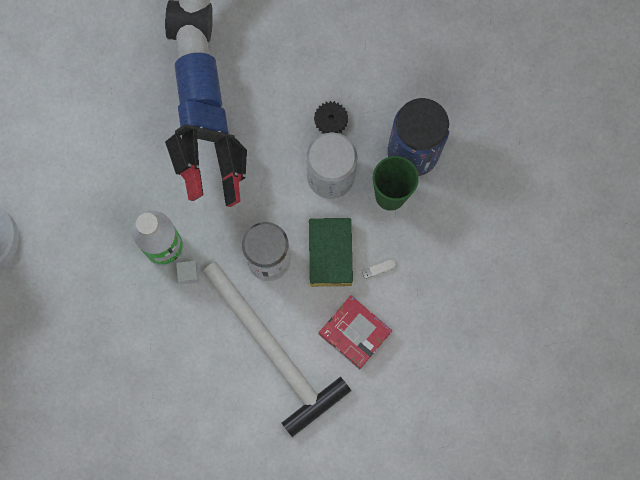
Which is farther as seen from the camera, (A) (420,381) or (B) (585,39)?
(B) (585,39)

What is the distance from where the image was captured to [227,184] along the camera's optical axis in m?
1.501

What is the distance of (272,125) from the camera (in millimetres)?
1600

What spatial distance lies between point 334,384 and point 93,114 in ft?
1.856

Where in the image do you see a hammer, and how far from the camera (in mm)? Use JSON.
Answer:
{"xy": [278, 357], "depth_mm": 1501}

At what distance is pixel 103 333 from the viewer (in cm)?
153.2

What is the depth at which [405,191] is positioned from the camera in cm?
155.9

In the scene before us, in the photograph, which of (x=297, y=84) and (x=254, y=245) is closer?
(x=254, y=245)

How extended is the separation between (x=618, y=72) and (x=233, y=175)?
0.636 meters

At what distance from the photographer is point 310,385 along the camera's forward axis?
1.503 meters

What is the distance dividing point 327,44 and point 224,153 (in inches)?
10.45

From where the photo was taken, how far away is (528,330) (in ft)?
5.039

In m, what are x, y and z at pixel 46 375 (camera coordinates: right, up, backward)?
(-0.407, -0.202, -1.519)

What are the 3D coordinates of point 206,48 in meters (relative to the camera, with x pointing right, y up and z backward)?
(-0.171, 0.288, -1.535)

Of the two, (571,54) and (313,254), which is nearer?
(313,254)

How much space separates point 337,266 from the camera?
1.518m

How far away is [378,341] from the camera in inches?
59.20

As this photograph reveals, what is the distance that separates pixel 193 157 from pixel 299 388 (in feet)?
1.209
